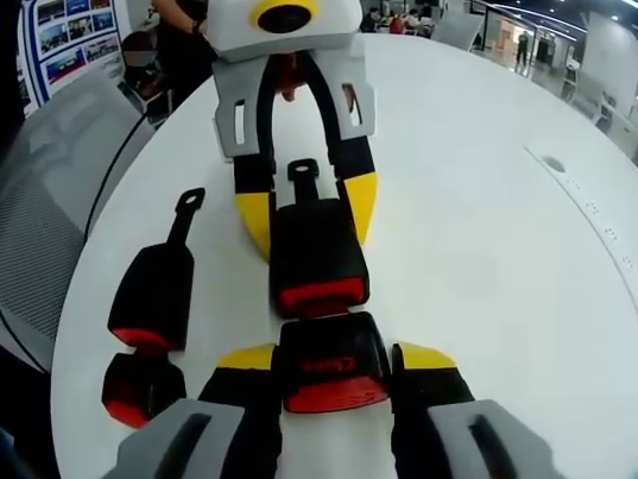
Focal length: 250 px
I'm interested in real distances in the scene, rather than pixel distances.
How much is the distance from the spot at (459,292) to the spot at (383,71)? 539 mm.
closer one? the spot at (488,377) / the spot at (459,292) The spot at (488,377).
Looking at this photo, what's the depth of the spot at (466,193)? 195 mm.
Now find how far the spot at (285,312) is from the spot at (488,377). 123 mm.
